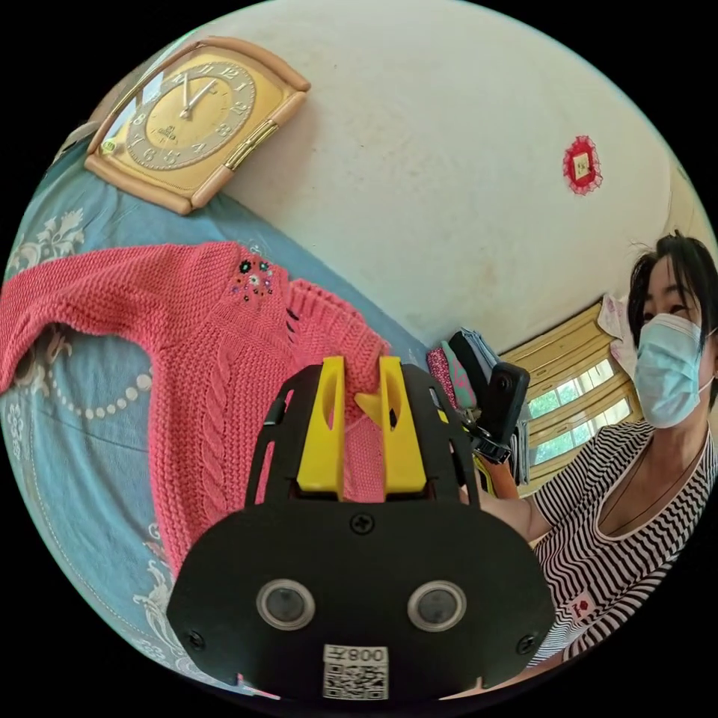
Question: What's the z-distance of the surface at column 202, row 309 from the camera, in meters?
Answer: around 0.248 meters

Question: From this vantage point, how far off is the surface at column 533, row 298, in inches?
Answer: around 42.3 inches

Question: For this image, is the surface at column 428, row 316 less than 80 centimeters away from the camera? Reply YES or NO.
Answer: NO

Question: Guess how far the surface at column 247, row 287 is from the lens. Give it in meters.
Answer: around 0.332 meters

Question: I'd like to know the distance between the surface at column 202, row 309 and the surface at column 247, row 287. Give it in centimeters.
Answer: around 10.6 centimeters

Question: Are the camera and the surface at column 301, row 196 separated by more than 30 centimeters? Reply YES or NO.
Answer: YES

